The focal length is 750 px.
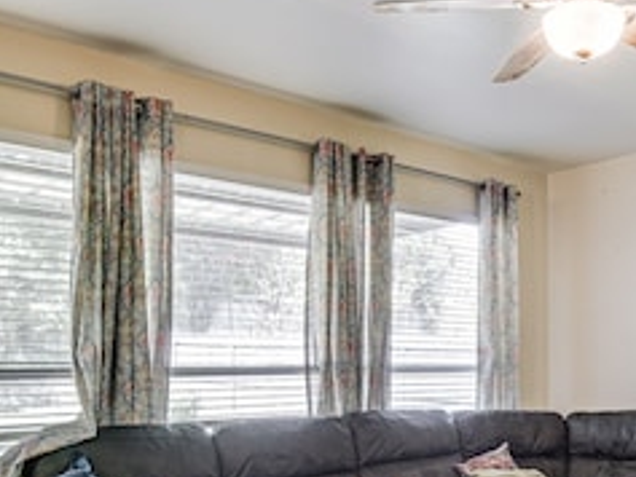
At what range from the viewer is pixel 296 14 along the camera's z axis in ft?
11.3

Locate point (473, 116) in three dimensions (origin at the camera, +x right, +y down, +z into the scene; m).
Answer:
(0.97, -0.73, 4.64)

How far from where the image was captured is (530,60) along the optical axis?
292 centimetres

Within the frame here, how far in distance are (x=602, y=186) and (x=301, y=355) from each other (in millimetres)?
2659

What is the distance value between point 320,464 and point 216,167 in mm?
1686

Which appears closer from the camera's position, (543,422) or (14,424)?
(14,424)

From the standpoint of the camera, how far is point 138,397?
3.75 meters

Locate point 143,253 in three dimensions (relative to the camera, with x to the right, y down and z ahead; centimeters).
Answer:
(-80, 10, 389)

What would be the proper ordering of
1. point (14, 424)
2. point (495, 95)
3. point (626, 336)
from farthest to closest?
1. point (626, 336)
2. point (495, 95)
3. point (14, 424)

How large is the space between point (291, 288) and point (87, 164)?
1260mm

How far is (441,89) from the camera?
4.22 metres

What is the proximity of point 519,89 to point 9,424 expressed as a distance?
2995 millimetres

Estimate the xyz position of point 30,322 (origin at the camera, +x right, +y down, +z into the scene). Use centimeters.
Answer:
(-125, 41, 369)

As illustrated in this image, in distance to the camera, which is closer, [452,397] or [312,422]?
[312,422]

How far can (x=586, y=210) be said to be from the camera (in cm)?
556

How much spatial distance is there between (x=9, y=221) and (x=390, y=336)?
2.12 metres

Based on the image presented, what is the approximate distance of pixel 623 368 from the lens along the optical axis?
5128 mm

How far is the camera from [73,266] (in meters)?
3.70

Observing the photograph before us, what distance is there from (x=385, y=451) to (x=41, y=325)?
1.87m

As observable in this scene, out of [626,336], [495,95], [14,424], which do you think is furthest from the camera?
[626,336]

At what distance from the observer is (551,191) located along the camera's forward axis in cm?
586

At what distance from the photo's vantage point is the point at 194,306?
13.7 ft
